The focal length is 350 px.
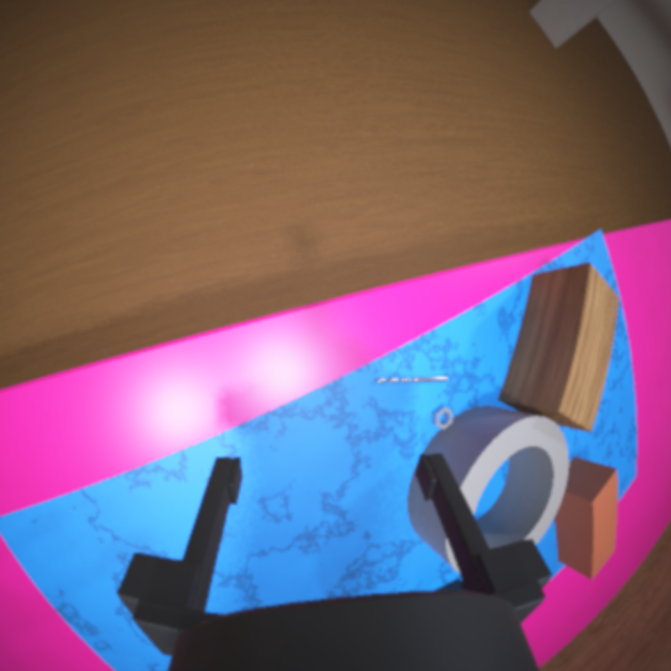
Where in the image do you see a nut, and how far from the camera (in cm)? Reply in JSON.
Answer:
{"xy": [445, 420], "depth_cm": 21.7}

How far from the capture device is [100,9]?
64.1 cm

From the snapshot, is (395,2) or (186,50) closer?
(186,50)

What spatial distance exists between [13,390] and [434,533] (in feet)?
0.874

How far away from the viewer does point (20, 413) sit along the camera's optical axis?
140 millimetres

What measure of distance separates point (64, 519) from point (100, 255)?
761mm

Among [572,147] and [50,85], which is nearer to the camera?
[50,85]

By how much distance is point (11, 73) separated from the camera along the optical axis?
550 mm

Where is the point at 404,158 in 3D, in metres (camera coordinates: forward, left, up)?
(0.959, -0.225, 0.540)

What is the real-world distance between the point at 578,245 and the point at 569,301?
12.4 centimetres

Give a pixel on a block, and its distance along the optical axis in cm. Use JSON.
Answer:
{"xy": [563, 347], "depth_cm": 19.4}

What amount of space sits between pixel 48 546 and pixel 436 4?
2.101m

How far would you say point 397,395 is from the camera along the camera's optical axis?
20.9 cm

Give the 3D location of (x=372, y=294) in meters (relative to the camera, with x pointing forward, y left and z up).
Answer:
(0.206, -0.022, 0.024)

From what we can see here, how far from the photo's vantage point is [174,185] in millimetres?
757

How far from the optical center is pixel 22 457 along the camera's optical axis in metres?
0.138

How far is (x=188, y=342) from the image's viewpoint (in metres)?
0.174

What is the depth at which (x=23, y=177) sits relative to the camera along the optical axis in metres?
0.612

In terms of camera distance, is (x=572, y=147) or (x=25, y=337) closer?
(x=25, y=337)
